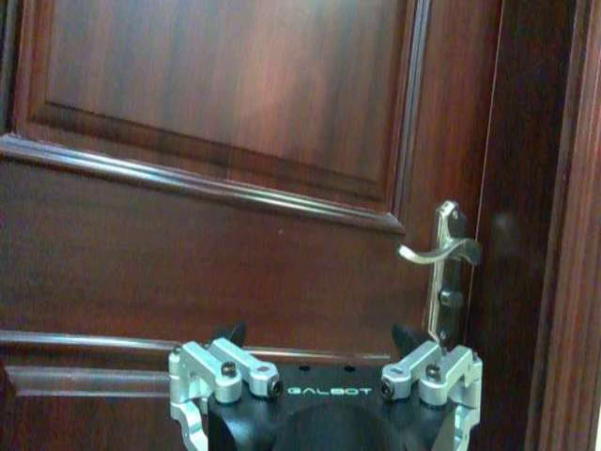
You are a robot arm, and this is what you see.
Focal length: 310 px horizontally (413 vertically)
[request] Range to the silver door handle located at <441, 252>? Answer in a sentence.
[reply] The camera sees the silver door handle located at <441, 252> at a depth of 35.7 centimetres.
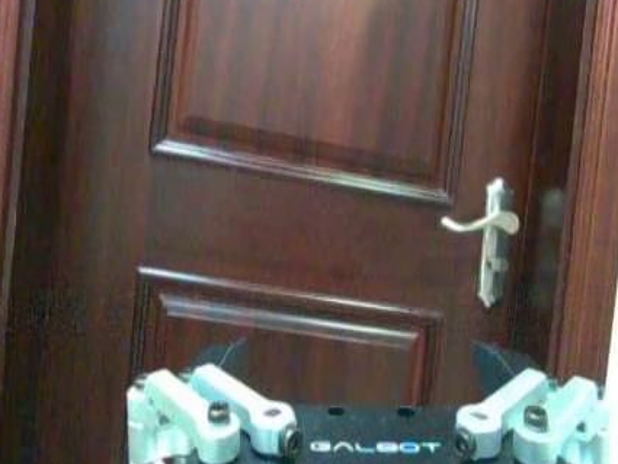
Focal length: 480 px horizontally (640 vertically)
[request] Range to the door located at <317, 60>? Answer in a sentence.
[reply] The camera sees the door located at <317, 60> at a depth of 66.6 centimetres.
